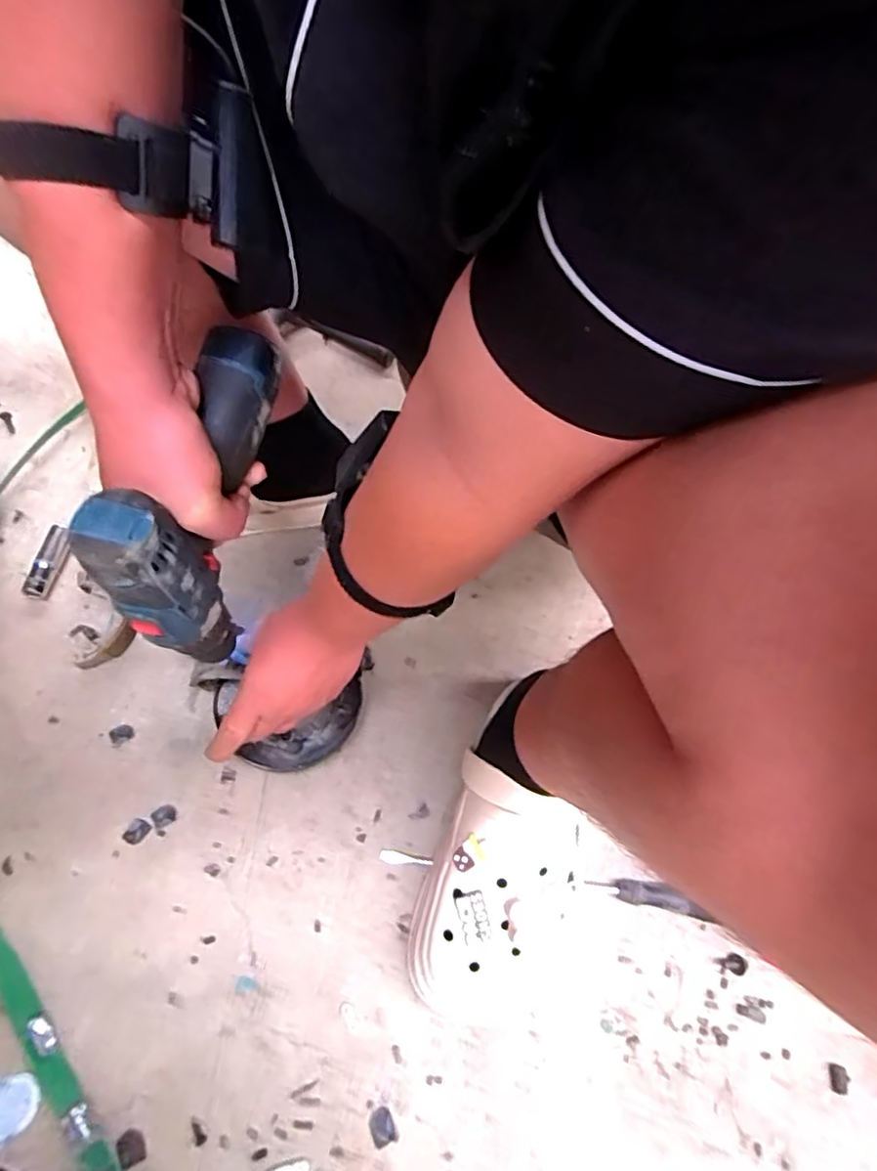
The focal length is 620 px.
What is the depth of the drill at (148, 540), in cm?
39.6
